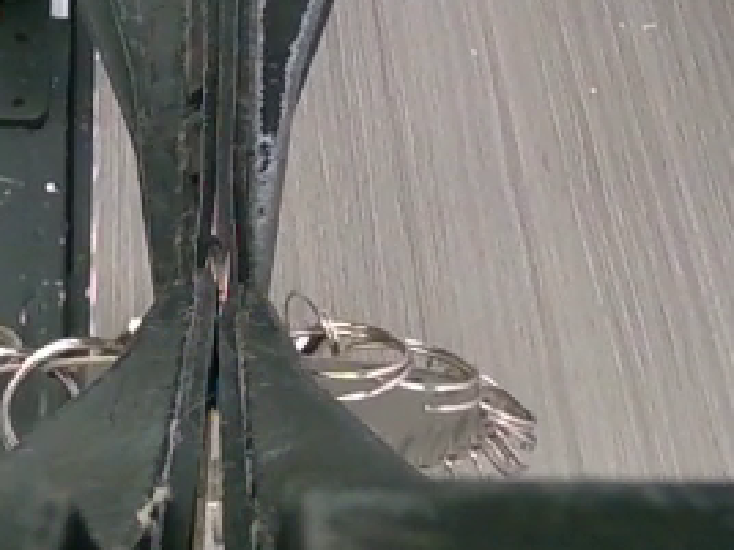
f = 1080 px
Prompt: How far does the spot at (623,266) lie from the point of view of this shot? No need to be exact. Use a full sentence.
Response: Seen from the camera, the spot at (623,266) lies at a depth of 59 cm.

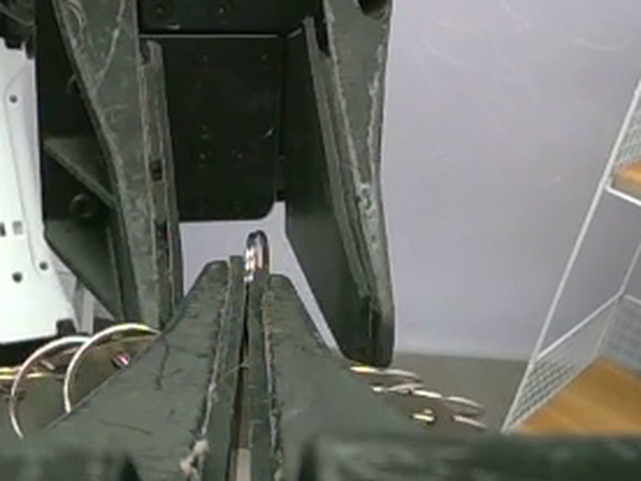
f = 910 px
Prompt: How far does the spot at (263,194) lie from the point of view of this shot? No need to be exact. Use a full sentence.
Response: Seen from the camera, the spot at (263,194) lies at a depth of 24 cm.

